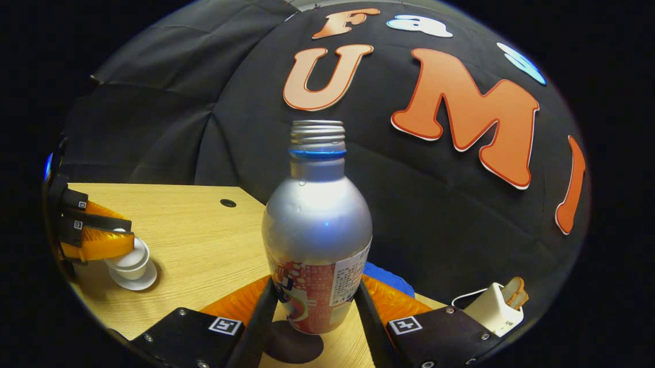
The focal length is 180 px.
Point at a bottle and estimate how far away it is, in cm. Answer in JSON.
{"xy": [316, 223], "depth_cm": 7.4}
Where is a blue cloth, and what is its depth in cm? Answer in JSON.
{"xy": [377, 273], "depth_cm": 36.6}
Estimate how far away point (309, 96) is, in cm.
43.9
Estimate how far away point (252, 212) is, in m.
0.504
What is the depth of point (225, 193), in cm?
55.5
